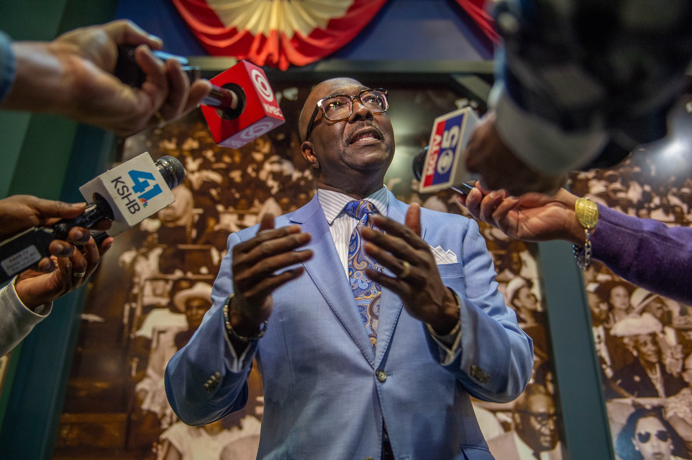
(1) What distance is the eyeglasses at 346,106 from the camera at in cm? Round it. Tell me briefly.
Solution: Somewhere near 97 cm.
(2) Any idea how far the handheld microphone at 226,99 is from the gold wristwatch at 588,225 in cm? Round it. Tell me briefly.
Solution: approx 47 cm
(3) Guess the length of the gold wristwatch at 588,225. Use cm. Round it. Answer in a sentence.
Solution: That's around 9 cm.
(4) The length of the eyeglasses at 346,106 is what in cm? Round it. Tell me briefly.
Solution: About 14 cm, I think.
